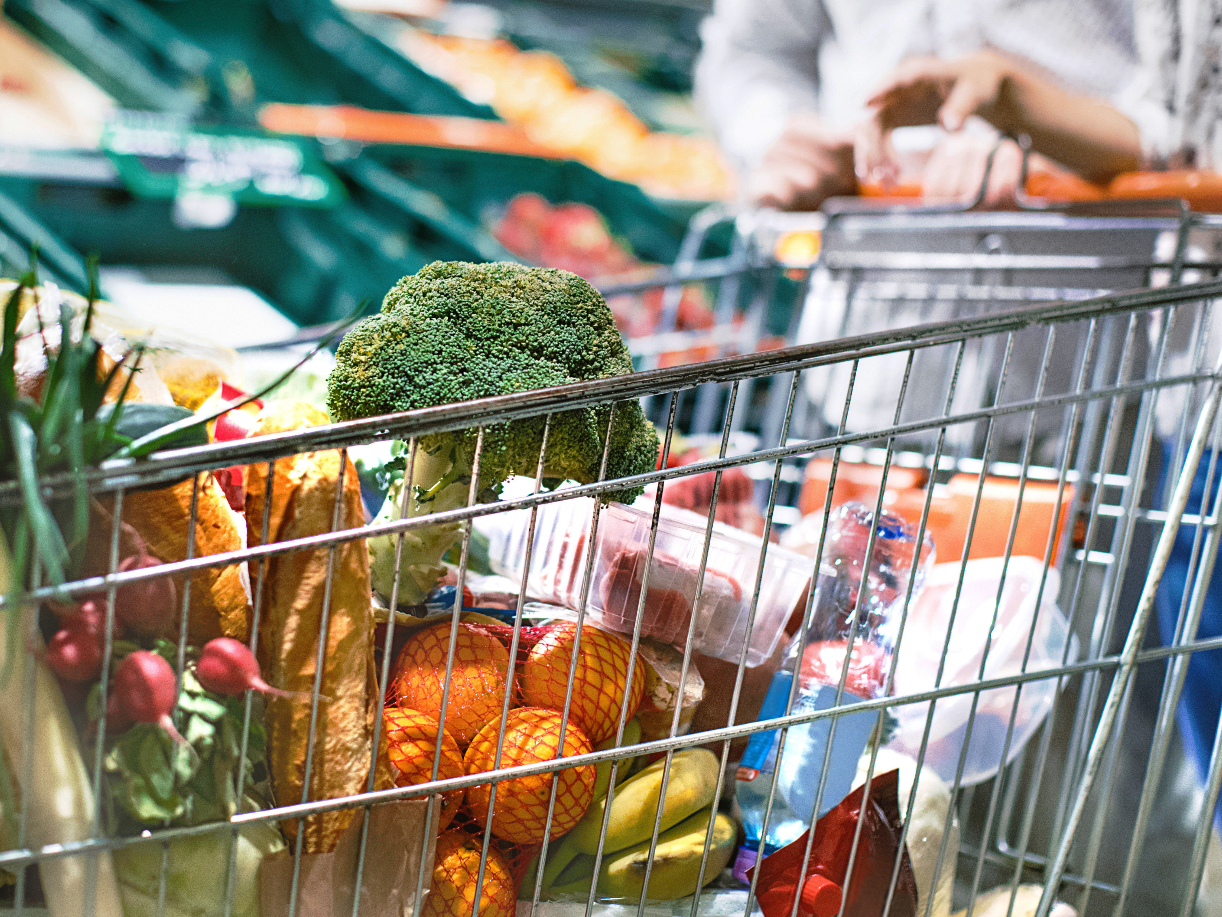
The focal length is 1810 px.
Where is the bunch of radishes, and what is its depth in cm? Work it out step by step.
Location: (144, 665)
Endpoints: (56, 631), (285, 695)
Span in pixels = √((285 − 56)² + (695 − 631)²) = 238 px
True span ≈ 11.4 cm
Distance = focal length × true span / span in pixels = 1810 × 11.4 / 238 = 86.7 cm
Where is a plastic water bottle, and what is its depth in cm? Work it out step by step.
Location: (831, 674)
Endpoints: (769, 847), (890, 515)
Span in pixels = √((890 − 769)² + (847 − 515)²) = 353 px
True span ≈ 21.7 cm
Distance = focal length × true span / span in pixels = 1810 × 21.7 / 353 = 111.3 cm
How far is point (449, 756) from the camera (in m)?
0.977
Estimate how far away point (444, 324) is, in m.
0.987
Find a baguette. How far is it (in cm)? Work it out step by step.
Location: (311, 627)
Endpoints: (304, 406), (325, 852)
Span in pixels = √((325 − 304)² + (852 − 406)²) = 446 px
True span ≈ 22.7 cm
Distance = focal length × true span / span in pixels = 1810 × 22.7 / 446 = 92.1 cm
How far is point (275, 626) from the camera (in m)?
0.920
